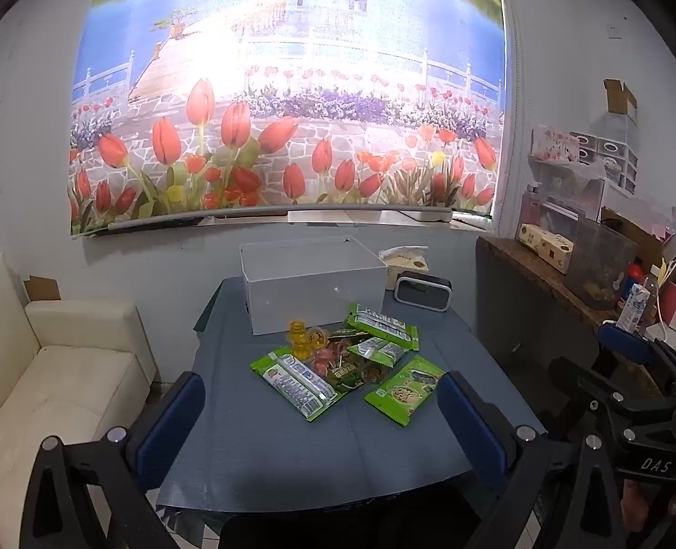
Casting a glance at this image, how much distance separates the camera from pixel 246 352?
478 mm

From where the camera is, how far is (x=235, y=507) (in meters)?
0.224

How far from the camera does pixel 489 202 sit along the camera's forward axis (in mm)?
921

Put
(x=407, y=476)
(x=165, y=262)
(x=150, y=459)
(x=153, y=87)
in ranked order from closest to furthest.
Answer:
(x=150, y=459) → (x=407, y=476) → (x=153, y=87) → (x=165, y=262)

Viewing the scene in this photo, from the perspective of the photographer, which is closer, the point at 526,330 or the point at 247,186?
the point at 247,186

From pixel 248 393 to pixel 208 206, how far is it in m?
0.525

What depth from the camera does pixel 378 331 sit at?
0.512 metres

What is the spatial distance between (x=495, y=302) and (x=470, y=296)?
0.541 ft

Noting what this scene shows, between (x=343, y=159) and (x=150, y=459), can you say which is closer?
(x=150, y=459)

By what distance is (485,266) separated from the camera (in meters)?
0.979

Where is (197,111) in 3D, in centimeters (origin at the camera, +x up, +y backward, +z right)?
(42.5, -56.9, -35.1)

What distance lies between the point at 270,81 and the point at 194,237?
0.493 metres

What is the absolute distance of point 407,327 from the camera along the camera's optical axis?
581 millimetres

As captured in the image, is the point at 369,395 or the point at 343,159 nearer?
the point at 369,395

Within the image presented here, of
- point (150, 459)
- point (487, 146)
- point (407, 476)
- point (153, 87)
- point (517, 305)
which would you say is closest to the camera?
point (150, 459)

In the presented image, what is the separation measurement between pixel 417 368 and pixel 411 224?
53.6 cm

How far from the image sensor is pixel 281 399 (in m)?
0.390

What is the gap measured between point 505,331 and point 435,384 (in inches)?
39.94

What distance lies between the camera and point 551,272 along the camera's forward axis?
0.663m

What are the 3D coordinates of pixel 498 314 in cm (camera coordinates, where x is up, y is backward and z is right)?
(-16.9, -111.1, 72.3)

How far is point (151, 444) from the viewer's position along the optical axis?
5.8cm

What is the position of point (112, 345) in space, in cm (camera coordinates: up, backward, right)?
(-23.6, -72.9, -78.6)

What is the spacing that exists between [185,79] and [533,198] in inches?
46.22
